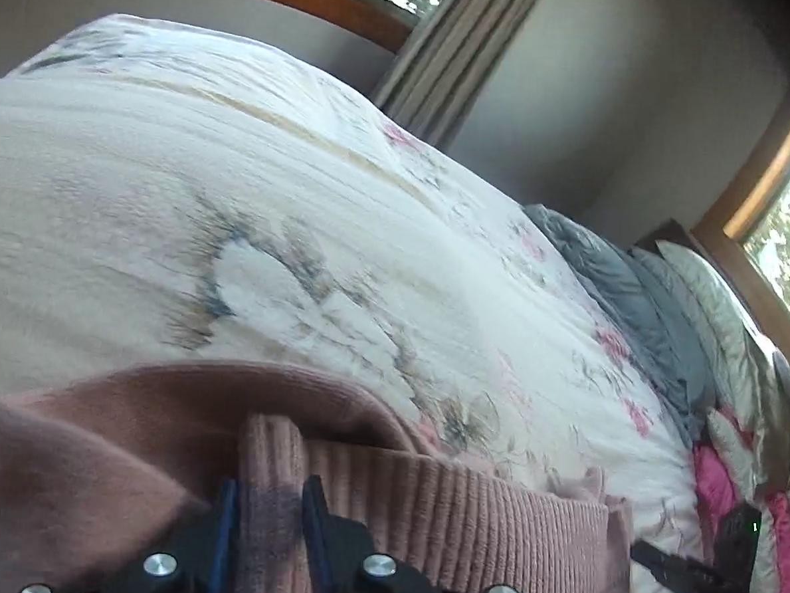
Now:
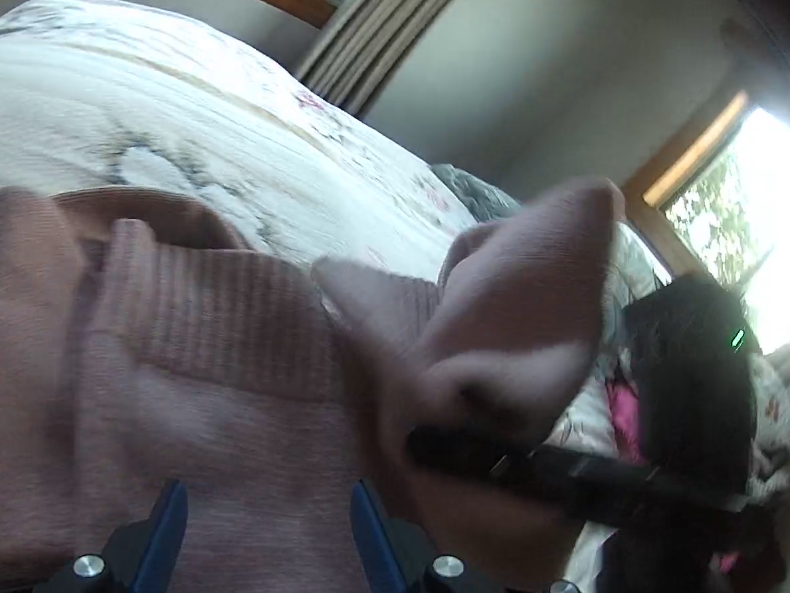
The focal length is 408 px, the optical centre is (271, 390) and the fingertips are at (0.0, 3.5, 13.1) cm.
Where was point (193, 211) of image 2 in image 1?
[345, 402]
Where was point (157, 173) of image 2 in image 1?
[265, 284]
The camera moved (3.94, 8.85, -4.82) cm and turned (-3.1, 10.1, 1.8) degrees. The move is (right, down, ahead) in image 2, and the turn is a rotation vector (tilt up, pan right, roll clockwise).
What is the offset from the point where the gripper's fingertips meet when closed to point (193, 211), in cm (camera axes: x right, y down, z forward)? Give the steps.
In image 1: (345, 402)
Lens distortion: too large to triangulate
Depth by eye: about 19.4 cm
Right of the camera: about -4.0 cm
Down from the camera: about -9.3 cm
Offset = (right, down, depth) - fingertips = (-4.0, -9.3, 19.4) - (0.0, 3.5, 13.1) = (-4.0, -12.8, 6.3) cm
Between the fingers? no
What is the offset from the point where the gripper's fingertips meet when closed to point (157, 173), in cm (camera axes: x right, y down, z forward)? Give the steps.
In image 1: (265, 284)
Lens distortion: too large to triangulate
Depth by eye: about 25.4 cm
Right of the camera: about -8.1 cm
Down from the camera: about -15.5 cm
Offset = (right, down, depth) - fingertips = (-8.1, -15.5, 25.4) - (0.0, 3.5, 13.1) = (-8.1, -19.0, 12.3) cm
Between the fingers? no
